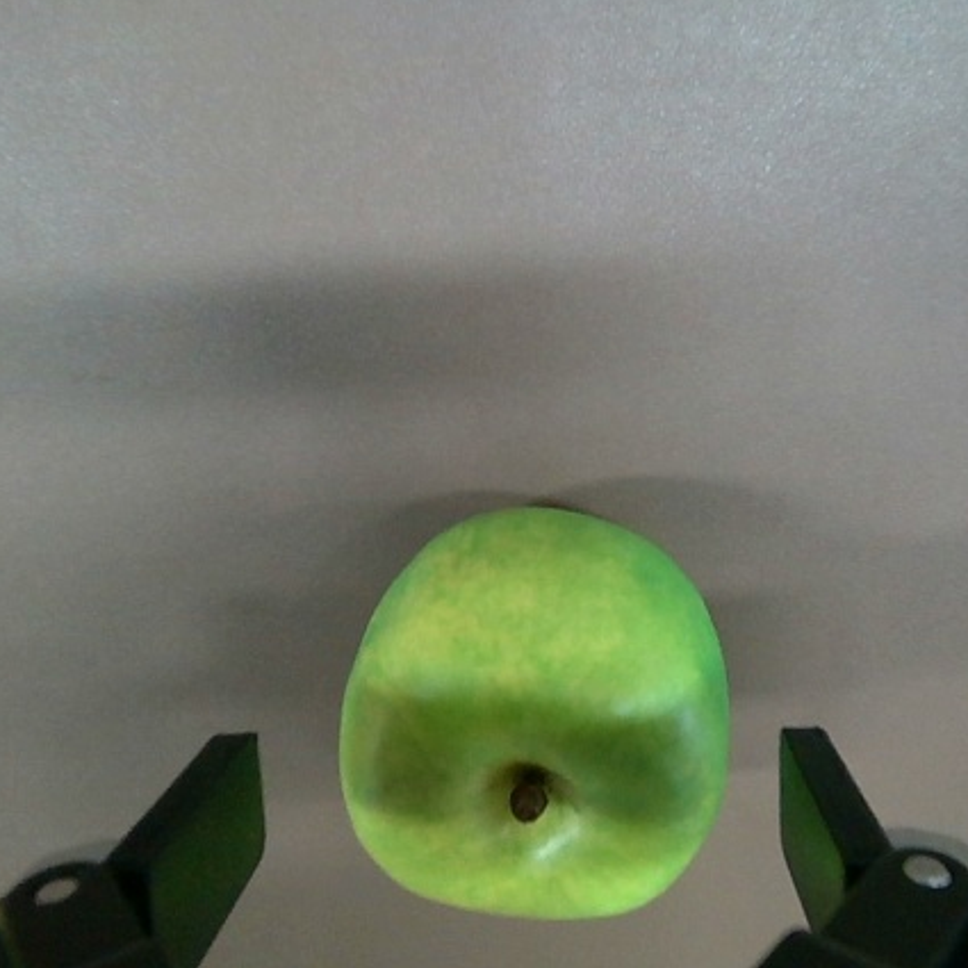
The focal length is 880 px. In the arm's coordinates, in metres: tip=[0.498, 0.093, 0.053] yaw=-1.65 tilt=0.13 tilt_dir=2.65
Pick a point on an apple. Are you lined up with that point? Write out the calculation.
Apple: pixel (531, 711)
Spot straight below the gripper: (520, 748)
Offset right in the picture: about 0.003 m
Offset up in the picture: about 0.014 m
Picture right, in the arm's axes = (cos(yaw), sin(yaw)) = (cos(-1.65), sin(-1.65)) = (-0.079, -0.997)
Picture up, in the arm's axes = (-sin(yaw), cos(yaw)) = (0.997, -0.079)
Move = offset right * picture right + offset up * picture up = 0.003 * (-0.079, -0.997) + 0.014 * (0.997, -0.079) = (0.014, -0.004) m
Target = tip + move = (0.498, 0.093) + (0.014, -0.004) = (0.512, 0.089) m
Distance to move = sqrt(0.014^2 + (-0.004)^2) = 0.015 m
Lined up (within 0.02 m)? 0.015 < 0.02, so yes
